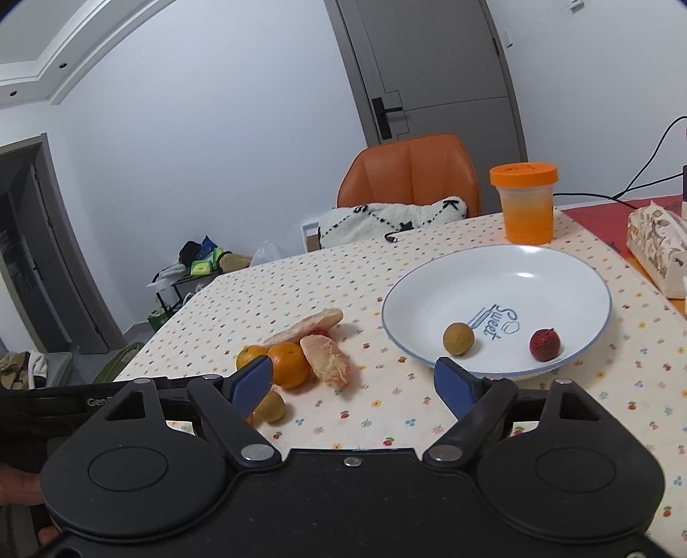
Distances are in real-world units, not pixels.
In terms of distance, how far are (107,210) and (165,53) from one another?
126.6 cm

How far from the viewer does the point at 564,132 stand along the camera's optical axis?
1.02 m

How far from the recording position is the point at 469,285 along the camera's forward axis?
326 millimetres

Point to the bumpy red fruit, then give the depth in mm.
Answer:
(544, 344), 201 mm

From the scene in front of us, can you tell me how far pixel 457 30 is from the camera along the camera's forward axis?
124.4 cm

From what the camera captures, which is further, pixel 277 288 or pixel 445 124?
pixel 445 124

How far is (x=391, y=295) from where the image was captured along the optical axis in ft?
0.99

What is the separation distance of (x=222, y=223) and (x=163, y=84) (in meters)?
1.05

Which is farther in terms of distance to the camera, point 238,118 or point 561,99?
point 238,118

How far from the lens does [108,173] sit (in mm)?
1772

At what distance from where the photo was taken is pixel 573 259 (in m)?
0.26

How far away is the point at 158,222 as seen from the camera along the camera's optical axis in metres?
1.92

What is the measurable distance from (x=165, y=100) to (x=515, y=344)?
2.22 meters

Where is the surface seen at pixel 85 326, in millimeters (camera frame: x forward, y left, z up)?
(2128, 2412, -384)

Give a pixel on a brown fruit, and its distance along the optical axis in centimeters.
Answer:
[458,339], 23.6 centimeters

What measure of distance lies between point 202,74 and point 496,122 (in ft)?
5.63

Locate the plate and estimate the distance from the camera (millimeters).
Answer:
[558, 266], 273 millimeters

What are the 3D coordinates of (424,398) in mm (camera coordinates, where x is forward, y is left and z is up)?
(223, -53, -85)

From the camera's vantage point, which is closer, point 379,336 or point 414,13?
point 379,336

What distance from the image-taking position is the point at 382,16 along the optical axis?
4.120ft
